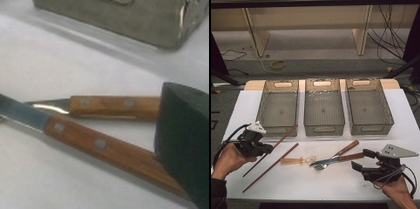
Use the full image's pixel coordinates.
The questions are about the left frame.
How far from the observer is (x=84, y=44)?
265mm

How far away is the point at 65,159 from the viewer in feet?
0.644

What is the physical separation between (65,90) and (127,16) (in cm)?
7.4

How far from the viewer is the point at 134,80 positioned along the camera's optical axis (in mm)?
237

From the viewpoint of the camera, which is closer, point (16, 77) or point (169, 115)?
point (169, 115)

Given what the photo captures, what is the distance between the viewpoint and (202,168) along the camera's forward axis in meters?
0.090

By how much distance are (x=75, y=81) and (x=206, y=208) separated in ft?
0.527

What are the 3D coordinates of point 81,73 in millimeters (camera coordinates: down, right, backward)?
(-24, -18, -244)

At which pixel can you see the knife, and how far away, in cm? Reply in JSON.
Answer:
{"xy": [83, 130], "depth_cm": 19.4}

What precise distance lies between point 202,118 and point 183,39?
0.172m

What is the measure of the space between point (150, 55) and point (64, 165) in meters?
0.110

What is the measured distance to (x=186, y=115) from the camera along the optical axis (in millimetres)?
95

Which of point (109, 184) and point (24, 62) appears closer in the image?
point (109, 184)

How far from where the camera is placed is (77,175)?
0.189 meters

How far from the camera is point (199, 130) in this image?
0.295 feet

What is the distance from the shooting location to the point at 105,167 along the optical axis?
193 millimetres

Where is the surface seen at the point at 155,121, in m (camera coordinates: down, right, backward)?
(0.010, 0.029, -0.212)

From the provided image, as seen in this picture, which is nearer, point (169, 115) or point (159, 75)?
point (169, 115)
